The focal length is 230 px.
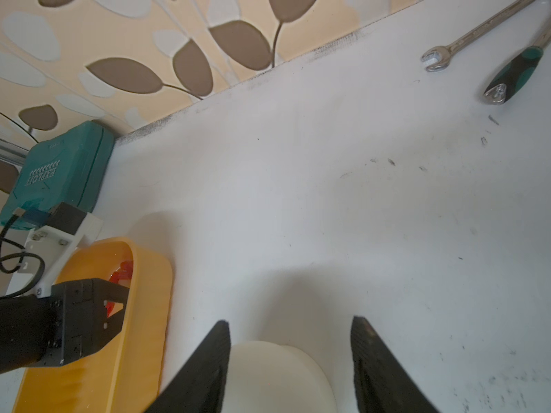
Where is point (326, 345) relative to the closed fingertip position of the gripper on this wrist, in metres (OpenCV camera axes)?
(0.044, 0.075, 0.126)

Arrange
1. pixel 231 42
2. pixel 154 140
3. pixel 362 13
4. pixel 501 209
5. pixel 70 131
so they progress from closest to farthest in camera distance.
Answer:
pixel 501 209
pixel 362 13
pixel 231 42
pixel 154 140
pixel 70 131

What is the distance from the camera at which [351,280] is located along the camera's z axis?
9.07 inches

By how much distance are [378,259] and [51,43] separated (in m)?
0.559

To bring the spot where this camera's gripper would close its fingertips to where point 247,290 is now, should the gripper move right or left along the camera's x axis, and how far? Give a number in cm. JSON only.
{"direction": "left", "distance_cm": 3.8}

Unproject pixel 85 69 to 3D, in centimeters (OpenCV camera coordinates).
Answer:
(-32.8, -22.2, 41.3)

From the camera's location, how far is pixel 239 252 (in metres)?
0.301

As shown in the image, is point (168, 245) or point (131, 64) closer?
point (168, 245)

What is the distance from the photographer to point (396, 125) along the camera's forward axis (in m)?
0.260

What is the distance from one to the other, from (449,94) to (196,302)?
14.89 inches

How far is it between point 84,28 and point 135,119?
173mm

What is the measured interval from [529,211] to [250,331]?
0.926 ft

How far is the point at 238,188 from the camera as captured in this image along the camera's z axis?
33.8 cm

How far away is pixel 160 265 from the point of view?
31.4 cm

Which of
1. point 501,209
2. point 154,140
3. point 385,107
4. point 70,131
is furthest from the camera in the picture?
point 70,131

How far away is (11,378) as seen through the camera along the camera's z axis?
1.378ft

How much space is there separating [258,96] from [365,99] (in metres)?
0.176

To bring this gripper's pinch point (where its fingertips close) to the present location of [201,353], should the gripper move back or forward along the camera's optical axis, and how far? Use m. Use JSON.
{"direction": "back", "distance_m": 0.019}

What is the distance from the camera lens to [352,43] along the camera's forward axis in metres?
0.331

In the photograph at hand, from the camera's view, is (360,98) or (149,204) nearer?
(360,98)

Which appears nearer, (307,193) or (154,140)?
(307,193)

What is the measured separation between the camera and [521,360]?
161 millimetres

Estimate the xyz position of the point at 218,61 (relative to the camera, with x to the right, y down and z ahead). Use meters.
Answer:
(-0.097, -0.234, 0.398)

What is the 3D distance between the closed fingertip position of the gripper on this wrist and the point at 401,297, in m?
0.158

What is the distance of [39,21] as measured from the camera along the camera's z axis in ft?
1.147

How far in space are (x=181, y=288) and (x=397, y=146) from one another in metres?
0.322

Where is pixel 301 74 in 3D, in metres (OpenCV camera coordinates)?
(0.042, -0.193, 0.356)
